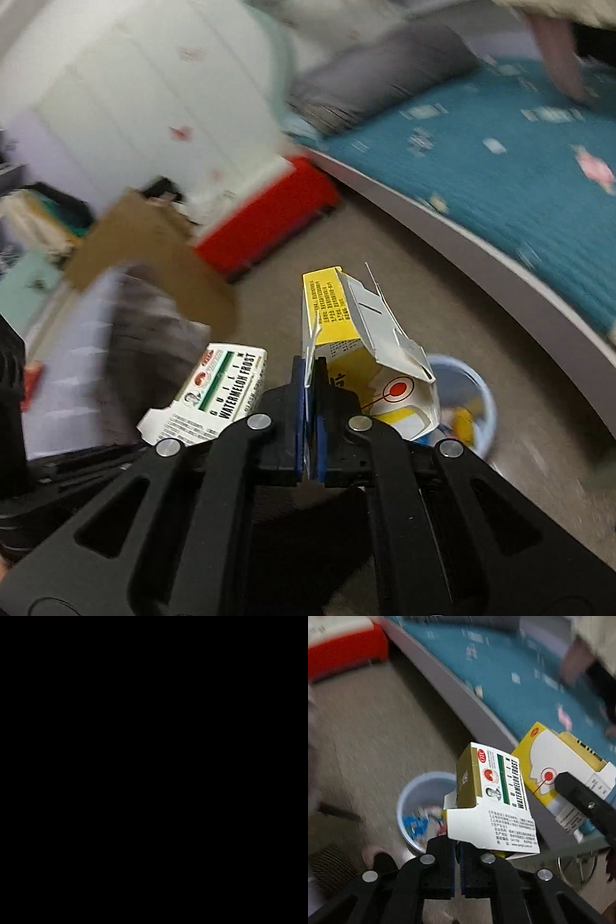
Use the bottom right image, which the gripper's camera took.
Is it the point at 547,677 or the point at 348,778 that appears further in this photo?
the point at 547,677

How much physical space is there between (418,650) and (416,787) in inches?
26.94

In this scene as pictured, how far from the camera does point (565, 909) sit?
0.047 metres

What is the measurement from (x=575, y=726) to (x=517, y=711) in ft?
0.913

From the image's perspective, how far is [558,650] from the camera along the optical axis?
1170 millimetres

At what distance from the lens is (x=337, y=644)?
31.68 inches

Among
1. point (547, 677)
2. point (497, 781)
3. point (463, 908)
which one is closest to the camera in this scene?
point (497, 781)

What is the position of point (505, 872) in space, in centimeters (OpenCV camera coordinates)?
(1.9, 4.3, 6.7)

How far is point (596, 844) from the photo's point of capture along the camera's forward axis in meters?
0.340

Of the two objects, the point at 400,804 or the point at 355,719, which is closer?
the point at 400,804

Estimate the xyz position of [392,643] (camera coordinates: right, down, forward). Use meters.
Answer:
(-0.596, -1.132, 1.251)

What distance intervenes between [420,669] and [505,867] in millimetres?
943

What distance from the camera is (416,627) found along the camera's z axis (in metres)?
0.791

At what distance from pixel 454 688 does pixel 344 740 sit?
24.84 inches

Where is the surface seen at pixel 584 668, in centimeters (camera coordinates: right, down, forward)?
(59.1, -48.8, 62.8)

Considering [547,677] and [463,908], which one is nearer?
[463,908]

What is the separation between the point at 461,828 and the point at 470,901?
0.719 m

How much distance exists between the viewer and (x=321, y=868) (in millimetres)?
237

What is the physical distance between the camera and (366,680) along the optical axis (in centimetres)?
108.2

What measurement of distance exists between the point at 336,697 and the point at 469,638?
0.928 m

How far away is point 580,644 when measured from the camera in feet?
1.831

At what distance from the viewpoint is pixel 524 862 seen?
0.686 meters

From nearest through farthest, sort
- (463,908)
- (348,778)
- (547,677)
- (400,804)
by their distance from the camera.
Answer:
(400,804)
(463,908)
(348,778)
(547,677)
